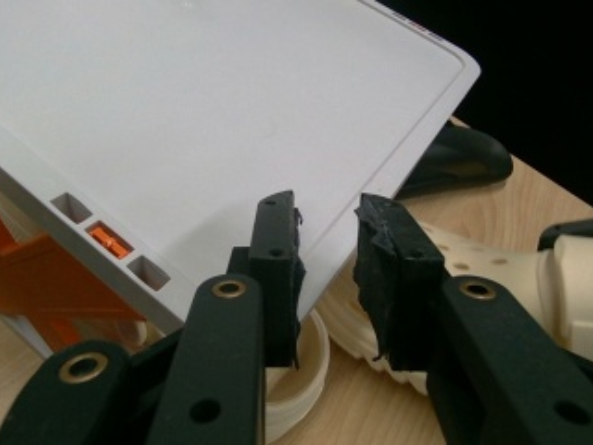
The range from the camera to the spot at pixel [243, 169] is 12.0 centimetres.
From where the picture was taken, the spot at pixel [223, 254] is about 9.3 centimetres away.
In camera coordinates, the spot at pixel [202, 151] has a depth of 12.7 centimetres.
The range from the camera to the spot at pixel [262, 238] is 8.1 centimetres.
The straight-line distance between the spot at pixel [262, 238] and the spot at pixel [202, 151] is 5.8 centimetres.
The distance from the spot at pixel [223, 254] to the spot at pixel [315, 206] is 3.3 centimetres.
